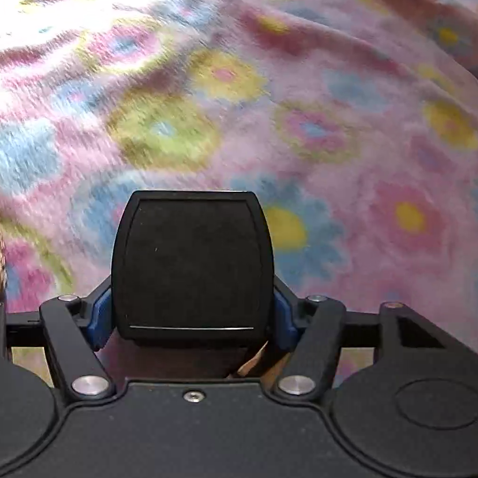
- Any idea how wide the black compact seen at (192, 265) is?
Options: 153 mm | 93 mm | 57 mm | 35 mm
- 57 mm
- How far is the black compact seen at (192, 265) from where the picture was taken?
Options: 67 mm | 386 mm | 120 mm | 215 mm
- 120 mm
